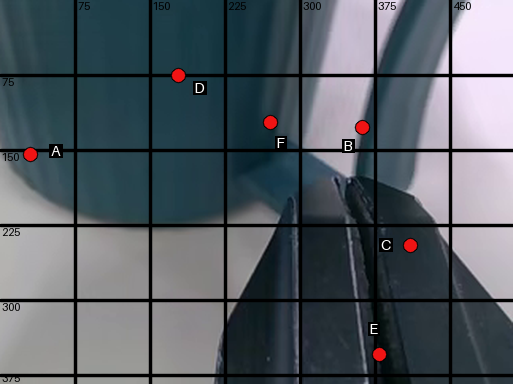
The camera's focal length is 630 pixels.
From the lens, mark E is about 6 centimeters away.
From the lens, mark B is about 10 centimeters away.
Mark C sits 7 centimeters from the camera.
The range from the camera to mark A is 13 centimeters.
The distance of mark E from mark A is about 9 centimeters.
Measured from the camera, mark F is 12 centimeters away.
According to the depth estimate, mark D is 11 centimeters from the camera.
